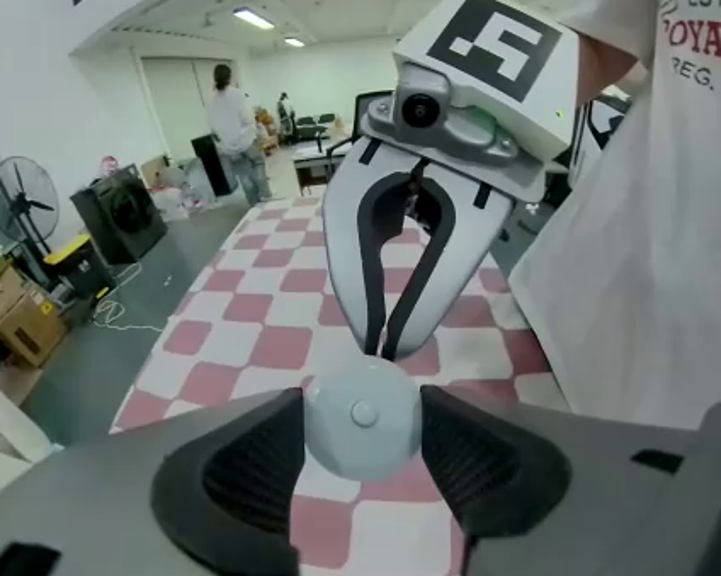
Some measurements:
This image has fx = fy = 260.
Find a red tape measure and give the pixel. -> There isn't a red tape measure in this view.
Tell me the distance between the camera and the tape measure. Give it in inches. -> 3.6 inches.
